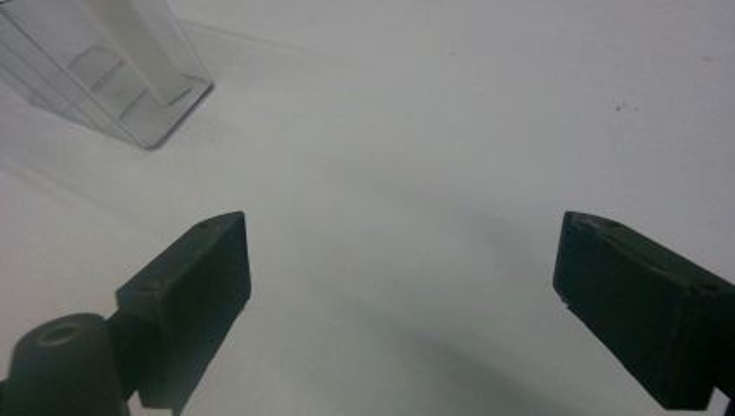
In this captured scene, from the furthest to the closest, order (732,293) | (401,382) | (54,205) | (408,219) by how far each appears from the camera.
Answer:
(54,205)
(408,219)
(401,382)
(732,293)

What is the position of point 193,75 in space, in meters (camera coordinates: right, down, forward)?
(-0.106, -0.081, 0.229)

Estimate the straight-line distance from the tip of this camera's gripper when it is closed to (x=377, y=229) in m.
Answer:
0.053

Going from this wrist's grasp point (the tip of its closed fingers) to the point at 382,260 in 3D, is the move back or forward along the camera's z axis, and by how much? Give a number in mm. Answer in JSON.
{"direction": "forward", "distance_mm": 45}

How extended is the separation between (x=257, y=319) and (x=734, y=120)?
0.727ft

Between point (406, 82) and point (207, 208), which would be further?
point (406, 82)

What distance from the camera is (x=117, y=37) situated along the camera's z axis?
0.183m

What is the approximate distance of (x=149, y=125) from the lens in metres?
0.214

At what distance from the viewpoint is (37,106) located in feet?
0.796

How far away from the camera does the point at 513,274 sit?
0.146m

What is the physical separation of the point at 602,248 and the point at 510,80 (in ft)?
0.479

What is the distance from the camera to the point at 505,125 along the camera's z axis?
18.3 cm

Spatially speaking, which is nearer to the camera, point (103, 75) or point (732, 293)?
point (732, 293)

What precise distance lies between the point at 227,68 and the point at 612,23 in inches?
8.97

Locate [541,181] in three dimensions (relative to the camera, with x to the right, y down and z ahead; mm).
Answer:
(76, -12, 164)

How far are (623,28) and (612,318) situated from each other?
19.8 centimetres

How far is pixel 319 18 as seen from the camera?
0.834 ft

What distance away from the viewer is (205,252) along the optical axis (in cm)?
7.7

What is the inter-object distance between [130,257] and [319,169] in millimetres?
99

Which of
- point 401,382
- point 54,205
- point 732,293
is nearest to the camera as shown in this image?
point 732,293

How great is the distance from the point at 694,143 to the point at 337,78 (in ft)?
0.575

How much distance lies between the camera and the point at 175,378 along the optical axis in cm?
6.6

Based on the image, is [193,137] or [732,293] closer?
[732,293]

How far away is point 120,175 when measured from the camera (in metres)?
0.206

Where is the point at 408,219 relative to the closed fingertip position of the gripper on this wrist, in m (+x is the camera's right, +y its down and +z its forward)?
(0.009, -0.001, 0.053)

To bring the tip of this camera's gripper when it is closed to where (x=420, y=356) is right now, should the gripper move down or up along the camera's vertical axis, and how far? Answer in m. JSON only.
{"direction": "down", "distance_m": 0.047}

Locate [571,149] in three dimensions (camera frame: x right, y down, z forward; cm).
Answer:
(9.2, -2.6, 17.0)
